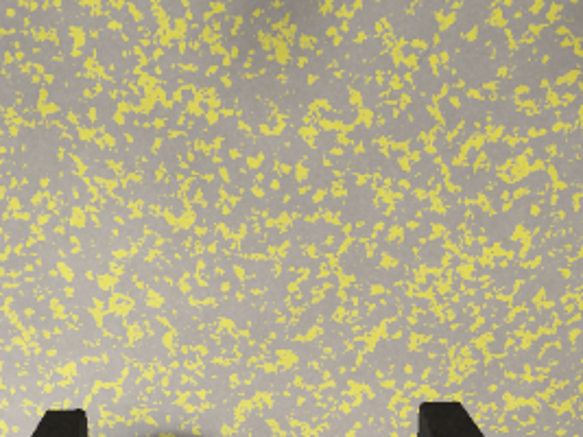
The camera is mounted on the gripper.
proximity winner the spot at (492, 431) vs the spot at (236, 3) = spot at (236, 3)
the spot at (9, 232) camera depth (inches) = 9.7
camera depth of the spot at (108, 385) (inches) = 10.2
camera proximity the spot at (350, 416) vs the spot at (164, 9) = spot at (164, 9)
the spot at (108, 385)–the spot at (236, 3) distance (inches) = 4.6
